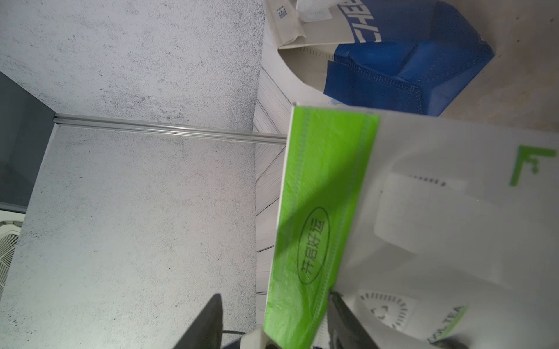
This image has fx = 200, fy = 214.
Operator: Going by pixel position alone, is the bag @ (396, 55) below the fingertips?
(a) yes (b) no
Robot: b
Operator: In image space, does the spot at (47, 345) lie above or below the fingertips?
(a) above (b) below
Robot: b
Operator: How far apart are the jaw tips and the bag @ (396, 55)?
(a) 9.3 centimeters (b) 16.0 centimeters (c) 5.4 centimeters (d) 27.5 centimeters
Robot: d
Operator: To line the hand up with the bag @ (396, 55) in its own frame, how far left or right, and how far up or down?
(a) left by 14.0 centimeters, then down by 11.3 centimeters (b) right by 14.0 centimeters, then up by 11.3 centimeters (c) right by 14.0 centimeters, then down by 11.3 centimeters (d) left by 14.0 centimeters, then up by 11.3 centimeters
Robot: b
